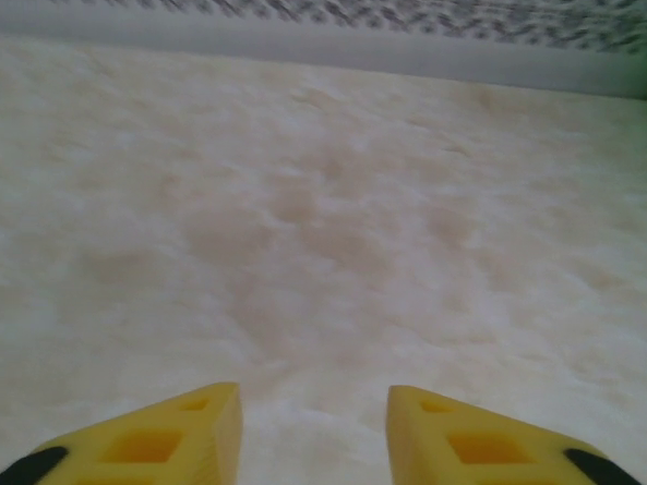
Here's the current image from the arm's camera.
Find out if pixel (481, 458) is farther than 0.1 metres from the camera no
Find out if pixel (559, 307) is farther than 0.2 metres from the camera yes
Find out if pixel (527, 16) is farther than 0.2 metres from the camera yes
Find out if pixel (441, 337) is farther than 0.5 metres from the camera no
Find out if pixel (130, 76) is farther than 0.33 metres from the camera yes
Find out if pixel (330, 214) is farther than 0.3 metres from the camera yes
